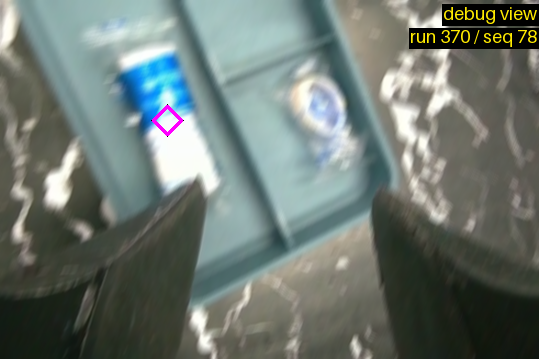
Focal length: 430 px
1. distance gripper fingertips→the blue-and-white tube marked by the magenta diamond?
10.2 centimetres.
